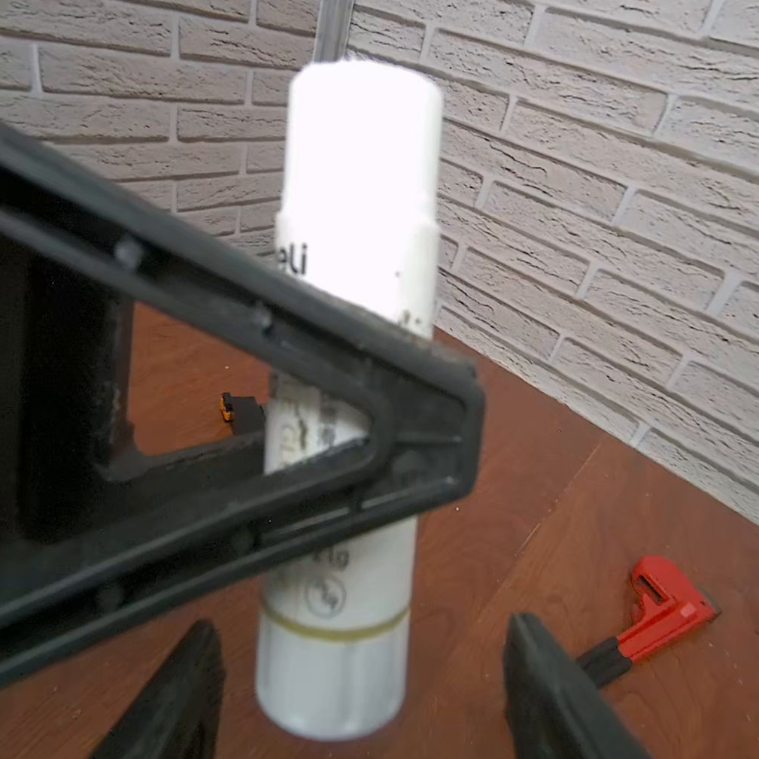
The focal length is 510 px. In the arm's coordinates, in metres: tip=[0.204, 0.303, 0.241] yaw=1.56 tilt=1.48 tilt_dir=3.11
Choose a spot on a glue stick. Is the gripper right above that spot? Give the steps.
Glue stick: at (349, 228)
Where the gripper would land: (357, 643)
Offset right in the picture ≈ -0.014 m
Offset up in the picture ≈ 0.014 m
Picture right, in the arm's axes = (cos(yaw), sin(yaw)) = (cos(1.56), sin(1.56)) = (0.011, 1.000)
Picture up, in the arm's axes = (-sin(yaw), cos(yaw)) = (-1.000, 0.011)
Move = offset right × picture right + offset up × picture up = -0.014 × (0.011, 1.000) + 0.014 × (-1.000, 0.011) = (-0.014, -0.014) m
Target = tip + move = (0.204, 0.303) + (-0.014, -0.014) = (0.190, 0.289) m
Distance to move = √((-0.014)² + (-0.014)²) = 0.01980 m
Lined up (within 0.02 m)? 0.01980 < 0.02, so yes
